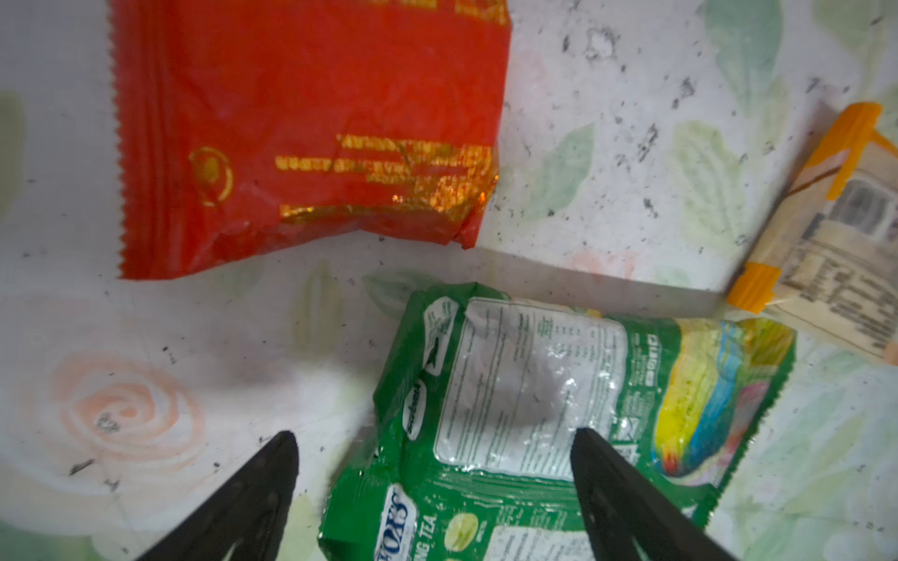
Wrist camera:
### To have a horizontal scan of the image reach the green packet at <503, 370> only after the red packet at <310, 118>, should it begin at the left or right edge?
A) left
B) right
A

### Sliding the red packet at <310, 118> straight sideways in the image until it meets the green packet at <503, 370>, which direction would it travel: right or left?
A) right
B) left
A

